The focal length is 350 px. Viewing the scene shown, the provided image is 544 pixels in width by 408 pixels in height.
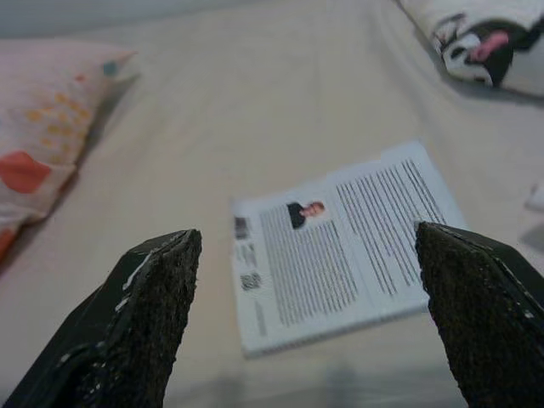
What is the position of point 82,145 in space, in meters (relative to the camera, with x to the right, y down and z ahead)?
(-0.275, -0.090, 0.499)

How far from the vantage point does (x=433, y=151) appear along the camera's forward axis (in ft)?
1.183

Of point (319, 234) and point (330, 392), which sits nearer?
point (330, 392)

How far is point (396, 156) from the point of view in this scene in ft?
1.085

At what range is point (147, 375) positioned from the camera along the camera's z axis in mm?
69

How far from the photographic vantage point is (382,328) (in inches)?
9.90

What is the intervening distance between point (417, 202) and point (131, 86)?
22.92 inches

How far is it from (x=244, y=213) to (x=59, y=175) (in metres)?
0.266

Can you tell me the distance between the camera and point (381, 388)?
0.242 meters

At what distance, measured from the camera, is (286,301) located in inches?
10.88

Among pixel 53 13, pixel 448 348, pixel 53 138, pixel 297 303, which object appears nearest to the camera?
pixel 448 348

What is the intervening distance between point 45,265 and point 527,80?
0.549m

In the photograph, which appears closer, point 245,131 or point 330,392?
point 330,392

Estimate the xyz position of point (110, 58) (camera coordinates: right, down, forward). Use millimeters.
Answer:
(-272, -251, 580)

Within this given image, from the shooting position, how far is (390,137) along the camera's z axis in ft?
1.296

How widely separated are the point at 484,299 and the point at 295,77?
532mm

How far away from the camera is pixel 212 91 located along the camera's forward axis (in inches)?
22.83

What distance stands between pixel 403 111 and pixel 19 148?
45.2 centimetres

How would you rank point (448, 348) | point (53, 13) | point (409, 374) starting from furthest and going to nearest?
point (53, 13)
point (409, 374)
point (448, 348)

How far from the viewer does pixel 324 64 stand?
564 mm

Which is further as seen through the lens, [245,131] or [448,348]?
[245,131]

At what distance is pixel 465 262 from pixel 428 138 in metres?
0.335

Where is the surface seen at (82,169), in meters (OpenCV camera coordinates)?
(-0.271, -0.055, 0.495)
